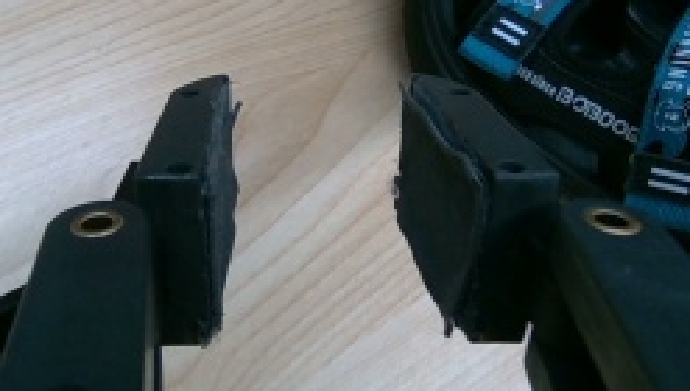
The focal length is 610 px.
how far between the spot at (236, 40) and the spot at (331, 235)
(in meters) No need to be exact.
0.08 m
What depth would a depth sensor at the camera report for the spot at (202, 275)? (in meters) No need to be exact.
0.08 m
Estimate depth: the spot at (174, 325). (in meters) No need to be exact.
0.08 m
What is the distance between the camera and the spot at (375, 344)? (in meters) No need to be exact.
0.19 m
